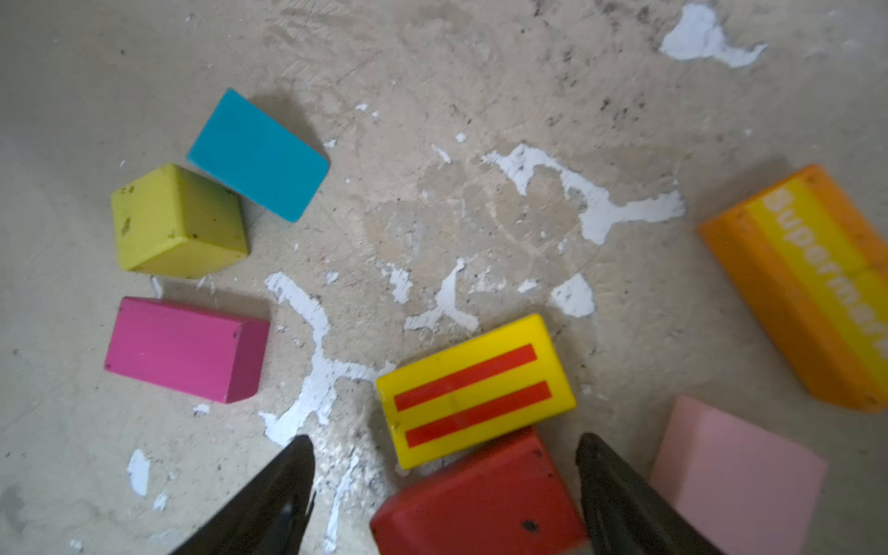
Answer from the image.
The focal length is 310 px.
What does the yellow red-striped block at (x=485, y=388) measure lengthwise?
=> approx. 5.7 cm
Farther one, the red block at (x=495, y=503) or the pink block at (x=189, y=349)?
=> the pink block
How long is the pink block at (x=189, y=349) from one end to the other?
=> approx. 6.2 cm
